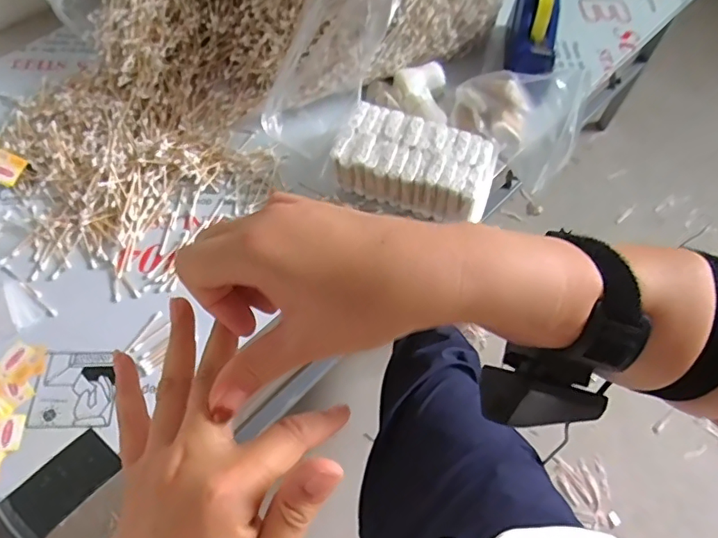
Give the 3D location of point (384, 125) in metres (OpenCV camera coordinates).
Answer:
(0.035, -0.201, 0.745)

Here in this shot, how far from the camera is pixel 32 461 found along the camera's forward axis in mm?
576

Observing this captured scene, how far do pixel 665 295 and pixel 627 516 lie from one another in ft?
3.19

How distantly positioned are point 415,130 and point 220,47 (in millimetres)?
380

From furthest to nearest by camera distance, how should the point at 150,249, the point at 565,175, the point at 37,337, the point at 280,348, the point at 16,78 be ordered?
the point at 565,175 > the point at 16,78 > the point at 150,249 > the point at 37,337 > the point at 280,348

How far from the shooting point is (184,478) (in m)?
0.22

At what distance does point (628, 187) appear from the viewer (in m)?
1.42

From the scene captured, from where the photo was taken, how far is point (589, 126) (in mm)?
1569

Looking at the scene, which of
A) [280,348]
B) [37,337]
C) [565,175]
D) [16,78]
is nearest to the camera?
[280,348]

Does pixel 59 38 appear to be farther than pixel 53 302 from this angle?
Yes

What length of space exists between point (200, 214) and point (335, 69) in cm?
29.4

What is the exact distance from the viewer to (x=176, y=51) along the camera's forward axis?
0.84 meters

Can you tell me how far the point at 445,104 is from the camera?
2.941 feet

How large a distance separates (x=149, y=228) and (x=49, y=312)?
16.3cm

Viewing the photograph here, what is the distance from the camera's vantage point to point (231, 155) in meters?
0.79

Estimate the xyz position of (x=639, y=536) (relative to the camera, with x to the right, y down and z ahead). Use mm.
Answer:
(543, 520, 1009)

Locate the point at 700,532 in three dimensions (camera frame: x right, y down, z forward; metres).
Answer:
(0.662, 0.511, 1.010)

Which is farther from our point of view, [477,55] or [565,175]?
[565,175]

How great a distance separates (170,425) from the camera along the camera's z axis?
241 mm

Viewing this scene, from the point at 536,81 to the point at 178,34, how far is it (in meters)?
0.55

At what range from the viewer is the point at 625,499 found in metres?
1.03

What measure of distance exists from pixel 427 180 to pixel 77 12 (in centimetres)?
62.1

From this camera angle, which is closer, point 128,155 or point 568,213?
point 128,155
